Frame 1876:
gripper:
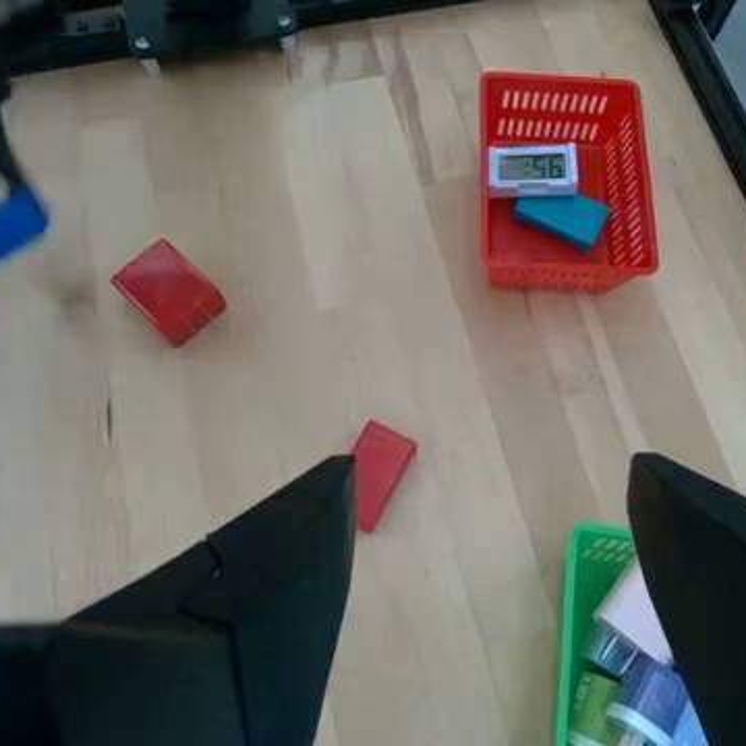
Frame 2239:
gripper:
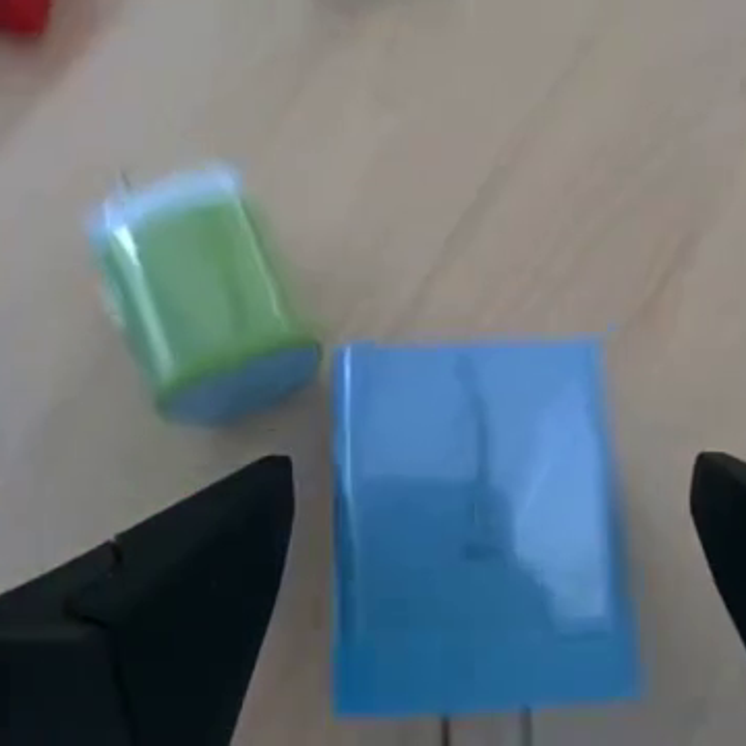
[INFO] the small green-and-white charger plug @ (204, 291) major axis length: 1.7 inches
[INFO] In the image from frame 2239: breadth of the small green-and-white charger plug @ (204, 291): 1.0 inches
